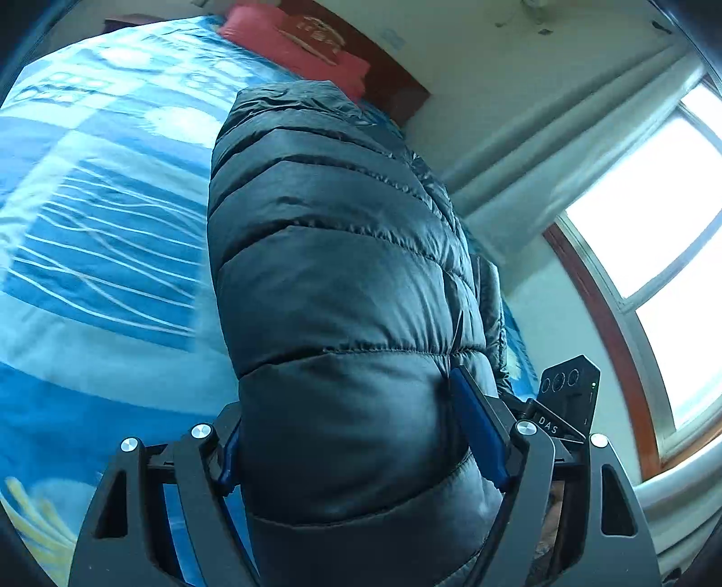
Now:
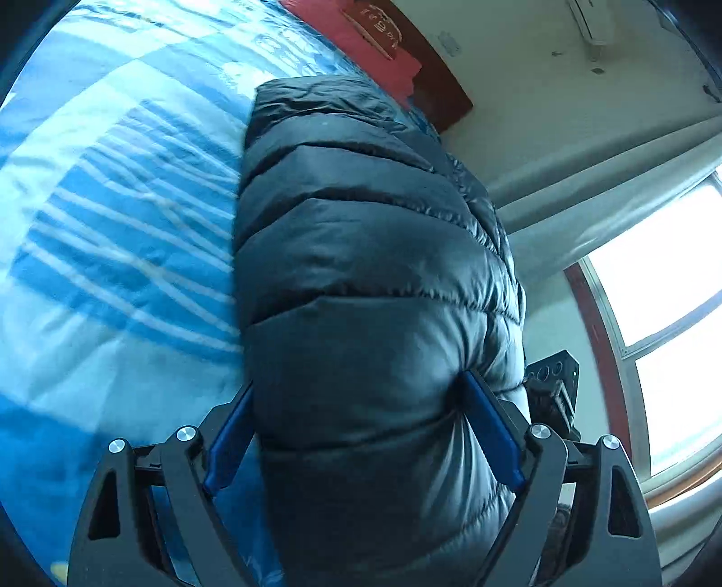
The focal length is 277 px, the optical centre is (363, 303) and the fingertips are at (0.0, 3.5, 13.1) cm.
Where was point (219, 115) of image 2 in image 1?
[137, 158]
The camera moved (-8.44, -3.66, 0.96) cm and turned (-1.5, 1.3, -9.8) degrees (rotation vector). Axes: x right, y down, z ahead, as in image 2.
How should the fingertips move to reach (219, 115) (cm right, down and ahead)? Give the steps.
In image 1: (137, 158)
Lens distortion: too large to triangulate
Estimated depth ≈ 15.8 cm
Right of the camera ≈ -11.4 cm
Down from the camera ≈ -14.8 cm
Offset = (right, down, depth) − fingertips = (-11.4, -14.8, 15.8) − (0.0, 3.5, 13.1) = (-11.4, -18.3, 2.7) cm
Between the fingers? no
